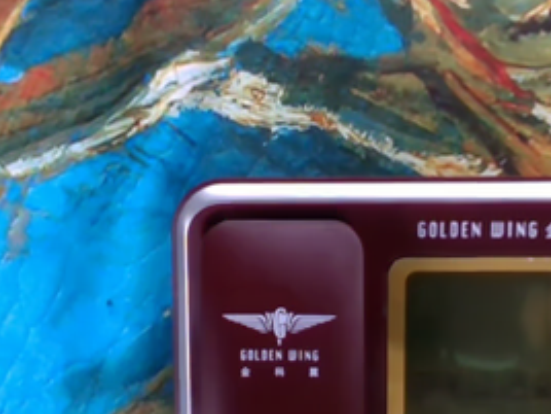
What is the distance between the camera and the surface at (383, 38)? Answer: 366 millimetres.
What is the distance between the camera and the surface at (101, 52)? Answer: 369 millimetres.
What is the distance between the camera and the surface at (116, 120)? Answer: 363 millimetres.
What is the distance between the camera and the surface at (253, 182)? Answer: 291 millimetres.
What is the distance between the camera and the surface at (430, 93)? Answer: 362 millimetres.
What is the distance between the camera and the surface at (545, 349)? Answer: 286 millimetres.
